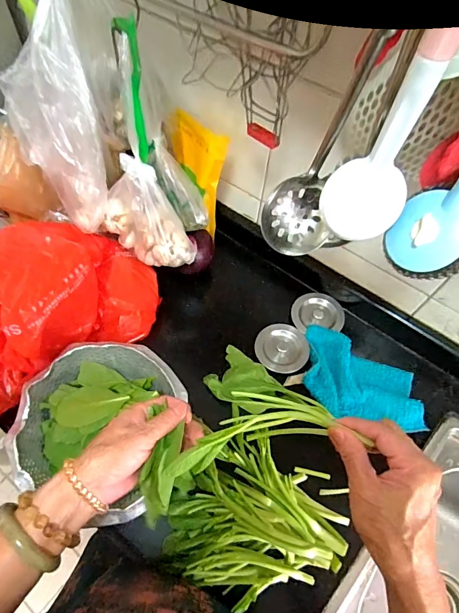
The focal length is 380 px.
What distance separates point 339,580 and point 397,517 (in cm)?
29.0

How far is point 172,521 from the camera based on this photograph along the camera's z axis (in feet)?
1.483

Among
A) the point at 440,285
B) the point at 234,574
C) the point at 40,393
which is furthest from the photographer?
the point at 440,285

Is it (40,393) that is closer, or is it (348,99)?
(348,99)

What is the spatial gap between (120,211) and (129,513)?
0.424 m

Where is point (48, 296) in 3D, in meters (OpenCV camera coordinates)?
(-0.223, -0.010, 0.448)

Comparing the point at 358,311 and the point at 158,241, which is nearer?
the point at 158,241

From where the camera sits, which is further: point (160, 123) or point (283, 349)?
point (283, 349)

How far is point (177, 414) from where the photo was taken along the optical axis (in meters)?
0.369

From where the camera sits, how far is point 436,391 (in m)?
0.681

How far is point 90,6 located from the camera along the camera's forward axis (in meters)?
0.449

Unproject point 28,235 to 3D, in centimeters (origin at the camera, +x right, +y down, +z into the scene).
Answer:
(-25.1, -8.6, 46.3)

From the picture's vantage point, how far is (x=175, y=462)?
1.106ft

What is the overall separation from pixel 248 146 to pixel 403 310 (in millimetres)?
355

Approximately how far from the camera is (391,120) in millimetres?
307

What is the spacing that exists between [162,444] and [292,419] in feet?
0.428

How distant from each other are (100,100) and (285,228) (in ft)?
0.993

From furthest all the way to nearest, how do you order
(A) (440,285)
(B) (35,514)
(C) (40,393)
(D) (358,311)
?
(D) (358,311) → (A) (440,285) → (C) (40,393) → (B) (35,514)

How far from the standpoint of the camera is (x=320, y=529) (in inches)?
18.66

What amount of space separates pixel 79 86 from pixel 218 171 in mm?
230

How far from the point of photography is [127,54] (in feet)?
1.431

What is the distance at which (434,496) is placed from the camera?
0.297m

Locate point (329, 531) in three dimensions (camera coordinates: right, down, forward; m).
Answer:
(0.129, 0.293, 0.478)
